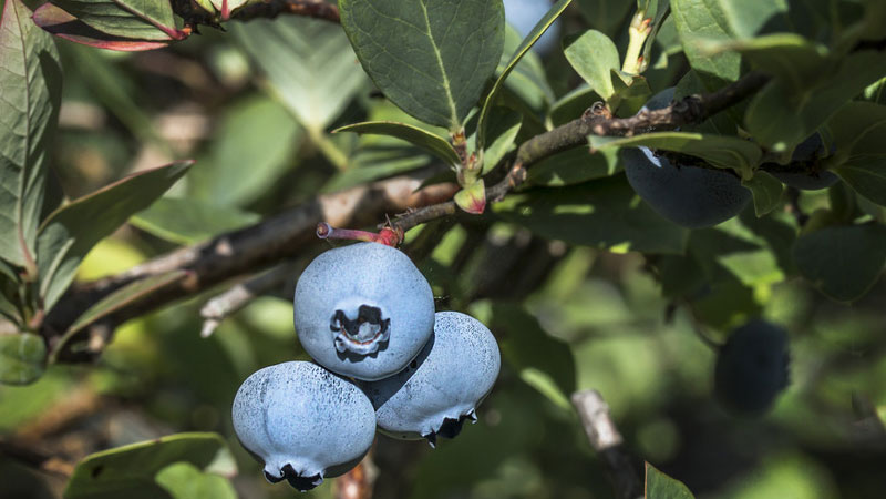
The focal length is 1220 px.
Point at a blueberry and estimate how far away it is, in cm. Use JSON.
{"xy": [302, 423], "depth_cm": 11.9}
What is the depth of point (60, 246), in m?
0.16
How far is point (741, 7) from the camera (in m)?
0.11
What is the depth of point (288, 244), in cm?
18.5
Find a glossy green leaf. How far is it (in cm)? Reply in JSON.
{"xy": [595, 217], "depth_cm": 15.5}
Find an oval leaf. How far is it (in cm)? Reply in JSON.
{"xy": [94, 224], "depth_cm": 15.7}
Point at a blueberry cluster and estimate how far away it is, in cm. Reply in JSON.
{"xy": [363, 367], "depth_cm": 11.7}
